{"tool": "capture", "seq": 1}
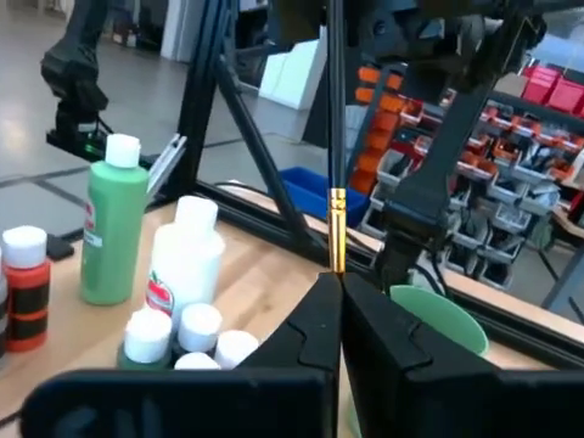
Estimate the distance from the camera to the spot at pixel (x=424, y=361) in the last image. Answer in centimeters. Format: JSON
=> {"answer_cm": 5.9}
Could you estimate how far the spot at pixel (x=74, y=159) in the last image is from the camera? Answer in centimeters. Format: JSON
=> {"answer_cm": 277.9}
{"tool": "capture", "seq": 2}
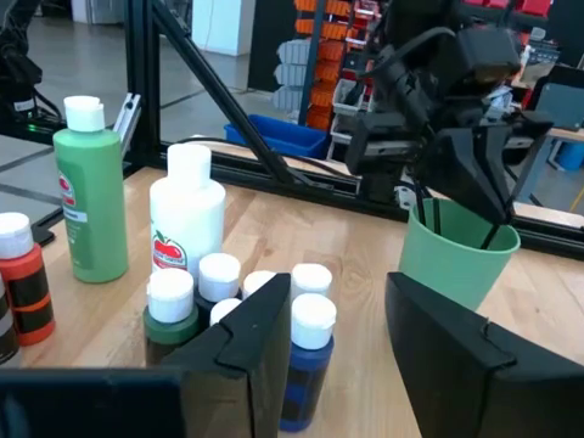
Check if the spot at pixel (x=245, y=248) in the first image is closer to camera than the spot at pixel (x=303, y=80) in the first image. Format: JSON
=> {"answer": true}
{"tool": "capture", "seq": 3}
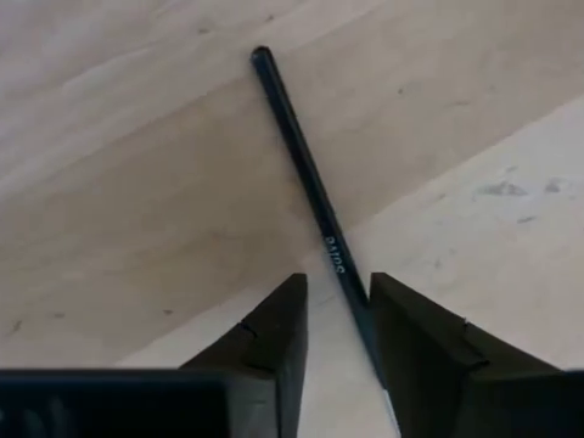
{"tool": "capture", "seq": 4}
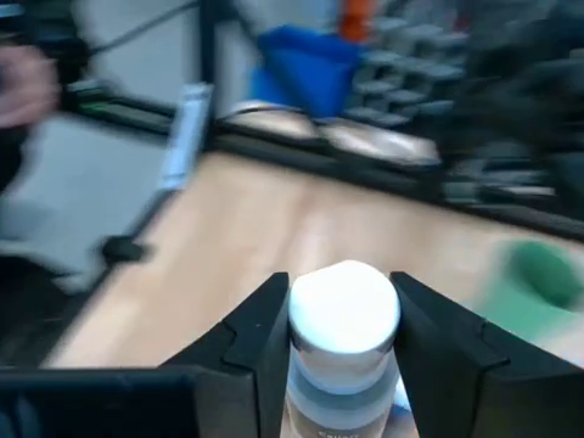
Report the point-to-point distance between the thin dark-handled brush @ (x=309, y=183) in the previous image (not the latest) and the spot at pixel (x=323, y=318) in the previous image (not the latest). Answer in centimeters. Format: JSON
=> {"answer_cm": 3.7}
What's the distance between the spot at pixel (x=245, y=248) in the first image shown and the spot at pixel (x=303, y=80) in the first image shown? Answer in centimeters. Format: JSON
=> {"answer_cm": 456.6}
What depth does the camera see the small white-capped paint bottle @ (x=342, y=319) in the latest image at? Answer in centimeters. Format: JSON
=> {"answer_cm": 9.5}
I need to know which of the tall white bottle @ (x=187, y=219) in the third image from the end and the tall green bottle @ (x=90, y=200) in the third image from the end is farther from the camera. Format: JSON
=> {"answer": "tall green bottle"}
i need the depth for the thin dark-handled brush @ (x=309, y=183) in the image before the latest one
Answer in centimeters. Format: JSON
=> {"answer_cm": 9.3}
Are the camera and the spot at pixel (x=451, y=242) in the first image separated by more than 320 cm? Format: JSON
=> {"answer": false}
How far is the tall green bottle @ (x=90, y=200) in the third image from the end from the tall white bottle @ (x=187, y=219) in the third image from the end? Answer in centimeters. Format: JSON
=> {"answer_cm": 12.6}
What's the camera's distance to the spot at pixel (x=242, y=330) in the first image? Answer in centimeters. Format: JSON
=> {"answer_cm": 41.3}
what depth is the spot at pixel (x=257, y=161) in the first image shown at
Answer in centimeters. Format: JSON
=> {"answer_cm": 57.5}
